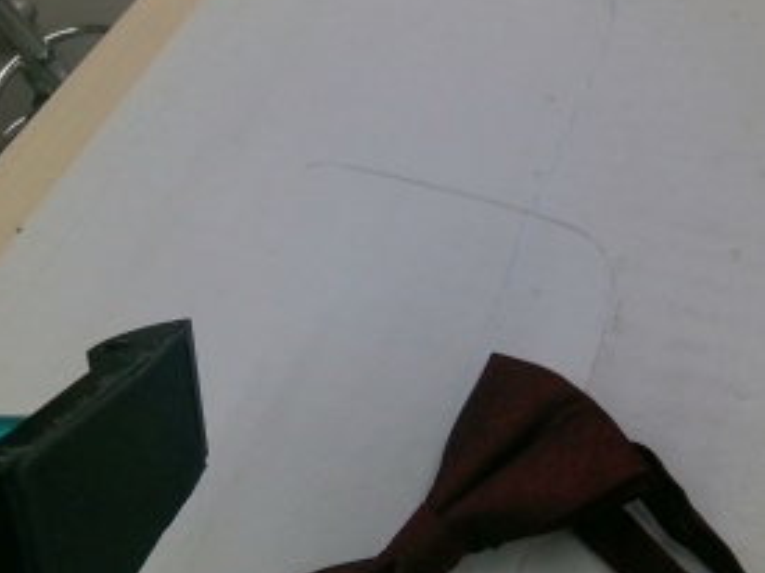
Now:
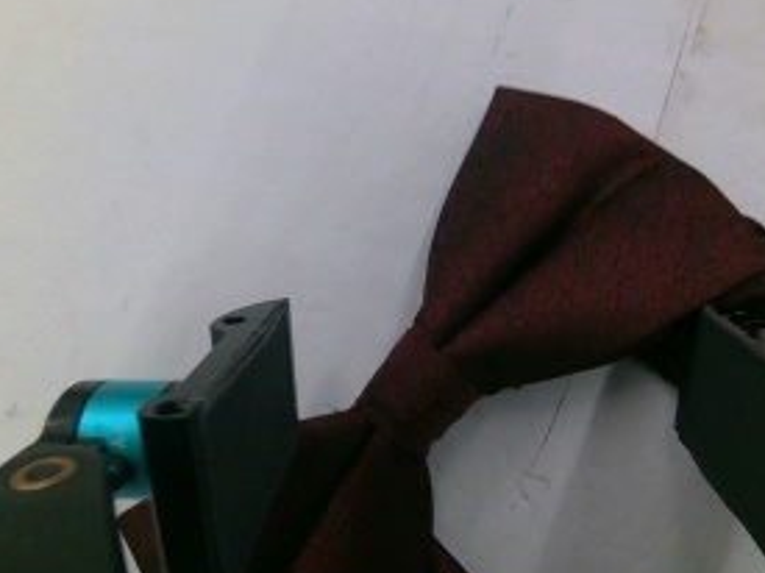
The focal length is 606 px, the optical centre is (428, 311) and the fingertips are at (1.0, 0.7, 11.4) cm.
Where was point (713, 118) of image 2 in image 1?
[624, 374]
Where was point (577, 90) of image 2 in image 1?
[539, 353]
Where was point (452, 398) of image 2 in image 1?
[447, 549]
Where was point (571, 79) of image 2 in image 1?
[536, 345]
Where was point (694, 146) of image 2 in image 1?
[612, 391]
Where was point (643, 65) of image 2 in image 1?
[581, 338]
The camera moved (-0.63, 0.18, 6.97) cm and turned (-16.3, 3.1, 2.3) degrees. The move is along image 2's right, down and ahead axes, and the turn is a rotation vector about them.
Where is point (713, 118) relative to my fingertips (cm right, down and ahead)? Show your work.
Same point in image 1: (624, 374)
Lens distortion: small
With the camera's turn undone = (624, 374) rotated by (16.3, -3.1, -2.3) degrees = (589, 193)
Disparity in x = 589 - 713 = -124 px
Pixels from centre = 589 - 428 = 161 px
Depth = (focal length × move right - pixels from centre × move ahead) / disparity = (606 × (-0.63) - 161 × 6.97) / (-124) = (-381.78 - 1122.17) / (-124) = -1503.95 / (-124) = 12.1 cm
Right of the camera = (x - centre x) × depth / focal length = (713 - 428) × 12.1 / 606 = 5.7 cm
Down from the camera = (y - centre y) × depth / focal length = (118 - 311) × 12.1 / 606 = -3.9 cm
Offset = (right, down, depth) - fingertips = (5.7, -3.9, 12.1) - (1.0, 0.7, 11.4) = (4.7, -4.6, 0.7) cm
Between the fingers? no
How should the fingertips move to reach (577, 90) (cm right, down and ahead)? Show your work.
Same point in image 1: (539, 353)
Lens distortion: small
With the camera's turn undone = (539, 353) rotated by (16.3, -3.1, -2.3) degrees = (505, 175)
Disparity in y = 175 - 90 = 85 px
Pixels from centre = 175 - 311 = -136 px
Depth = (focal length × move down - pixels from centre × move ahead) / disparity = (606 × 0.18 - (-136) × 6.97) / 85 = (109.08 - (-947.92)) / 85 = 1057 / 85 = 12.4 cm
Right of the camera = (x - centre x) × depth / focal length = (577 - 428) × 12.4 / 606 = 3.0 cm
Down from the camera = (y - centre y) × depth / focal length = (90 - 311) × 12.4 / 606 = -4.5 cm
Offset = (right, down, depth) - fingertips = (3.0, -4.5, 12.4) - (1.0, 0.7, 11.4) = (2.0, -5.2, 1.0) cm
Between the fingers? no
